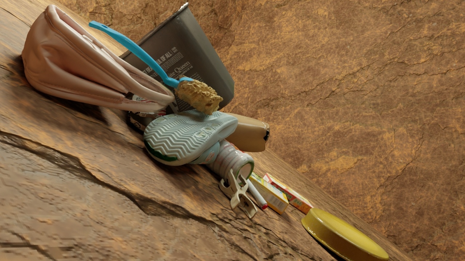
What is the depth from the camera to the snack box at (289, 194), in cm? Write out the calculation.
Edge pixels: (263, 177), (309, 209)
Real size across the view ≈ 16.0 cm
Size in the image = sqrt((309 - 263)^2 + (209 - 177)^2) = 56 px
Focal length ≈ 330 px
Distance from the camera = focal length * real size / size in the image = 330 * 16.0 / 56 = 94.3 cm
